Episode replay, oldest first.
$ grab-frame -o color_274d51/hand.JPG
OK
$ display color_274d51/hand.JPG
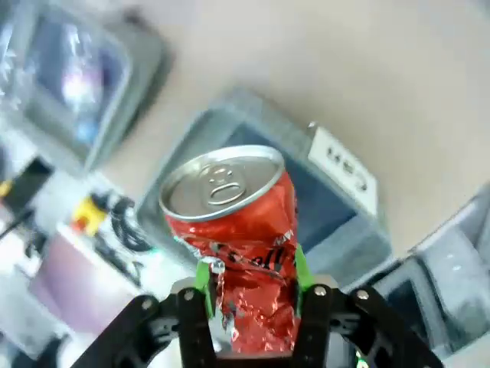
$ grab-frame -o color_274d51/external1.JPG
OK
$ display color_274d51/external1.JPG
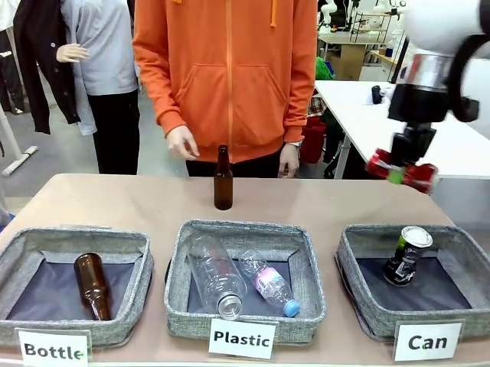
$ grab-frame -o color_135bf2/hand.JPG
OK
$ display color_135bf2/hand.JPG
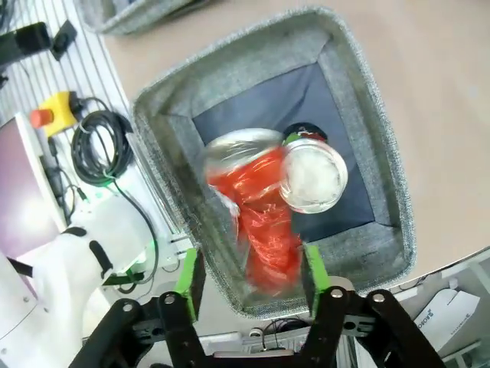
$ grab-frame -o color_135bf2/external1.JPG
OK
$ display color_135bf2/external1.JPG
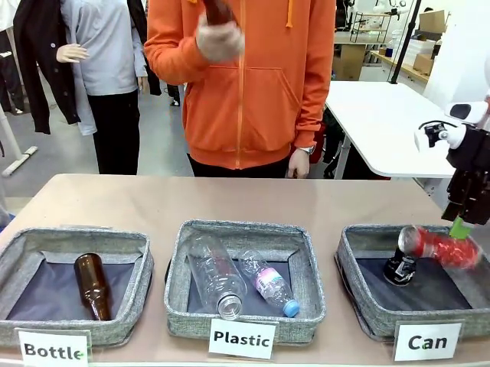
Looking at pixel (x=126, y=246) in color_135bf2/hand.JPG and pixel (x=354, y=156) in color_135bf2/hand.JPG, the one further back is pixel (x=126, y=246) in color_135bf2/hand.JPG.
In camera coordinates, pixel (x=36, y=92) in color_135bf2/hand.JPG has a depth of 20.0 inches.
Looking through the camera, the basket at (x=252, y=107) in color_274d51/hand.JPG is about 11.1 inches away.
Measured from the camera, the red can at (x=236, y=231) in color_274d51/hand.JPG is 4.7 inches away.
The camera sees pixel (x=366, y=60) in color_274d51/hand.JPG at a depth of 11.2 inches.
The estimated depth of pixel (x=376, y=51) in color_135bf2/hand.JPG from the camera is 10.4 inches.
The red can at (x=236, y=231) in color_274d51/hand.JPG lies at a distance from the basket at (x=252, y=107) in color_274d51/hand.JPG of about 7.6 inches.
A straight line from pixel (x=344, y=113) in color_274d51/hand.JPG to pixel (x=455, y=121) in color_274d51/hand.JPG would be 6.4 inches long.
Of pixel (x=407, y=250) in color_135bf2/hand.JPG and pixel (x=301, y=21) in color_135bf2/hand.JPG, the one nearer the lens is pixel (x=301, y=21) in color_135bf2/hand.JPG.
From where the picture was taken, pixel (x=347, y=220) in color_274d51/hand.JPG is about 14.8 inches away.
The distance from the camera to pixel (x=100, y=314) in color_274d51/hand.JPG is 29.2 inches.
